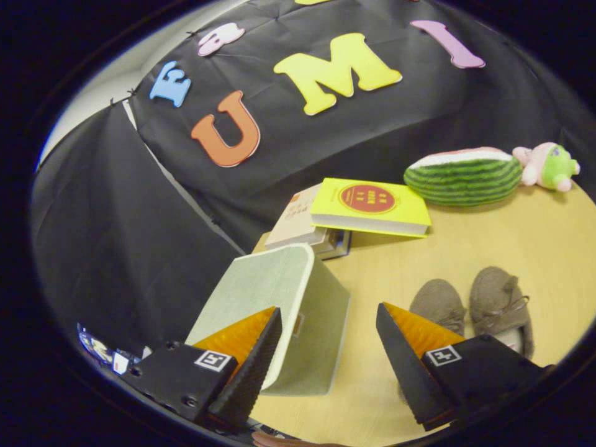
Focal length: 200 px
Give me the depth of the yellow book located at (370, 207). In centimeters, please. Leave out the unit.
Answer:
44.9
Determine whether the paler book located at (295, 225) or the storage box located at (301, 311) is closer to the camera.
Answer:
storage box
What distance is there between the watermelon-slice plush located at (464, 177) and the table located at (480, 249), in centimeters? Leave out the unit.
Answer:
17.6
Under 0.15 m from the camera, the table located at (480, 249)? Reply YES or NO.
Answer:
NO
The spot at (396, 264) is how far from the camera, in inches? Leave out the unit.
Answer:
15.4
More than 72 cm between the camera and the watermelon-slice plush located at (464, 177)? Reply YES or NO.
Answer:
NO
